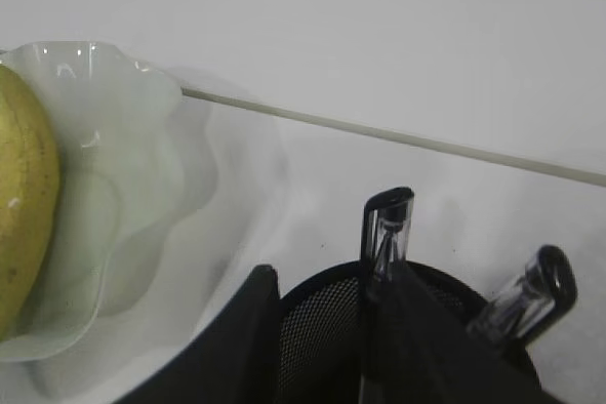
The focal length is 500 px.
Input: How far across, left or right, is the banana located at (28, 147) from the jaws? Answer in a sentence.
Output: In the left-right direction, the banana located at (28, 147) is displaced from the claw by 6.9 in to the left.
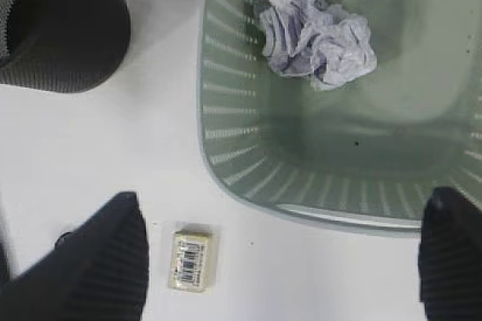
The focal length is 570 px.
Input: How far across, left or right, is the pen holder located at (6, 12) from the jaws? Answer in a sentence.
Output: In the left-right direction, the pen holder located at (6, 12) is displaced from the claw by 6.6 in to the left.
